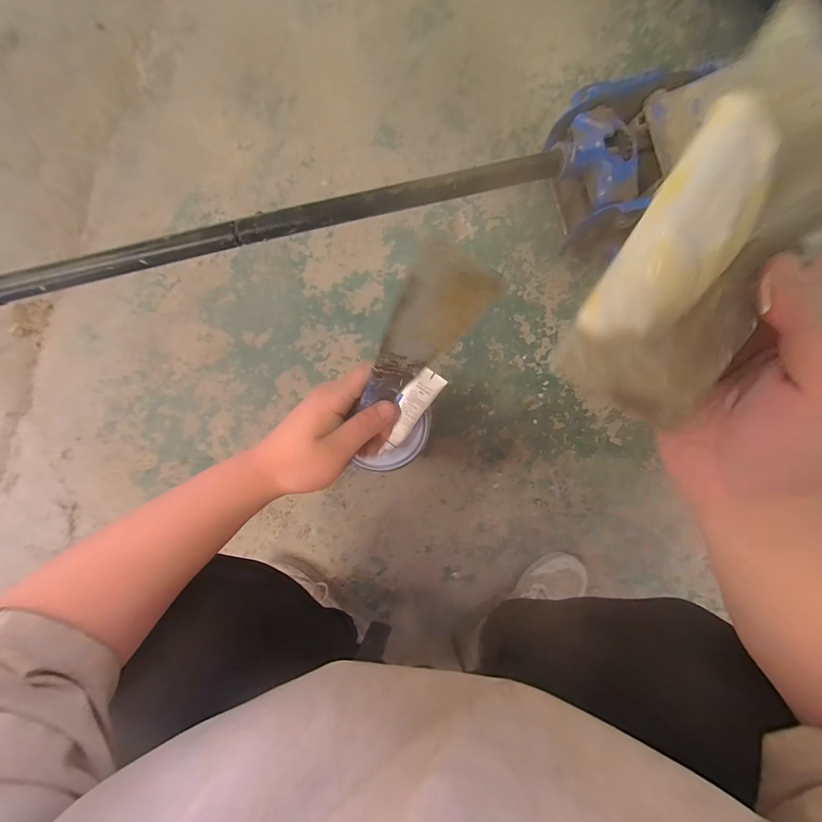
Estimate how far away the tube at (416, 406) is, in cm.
52.7
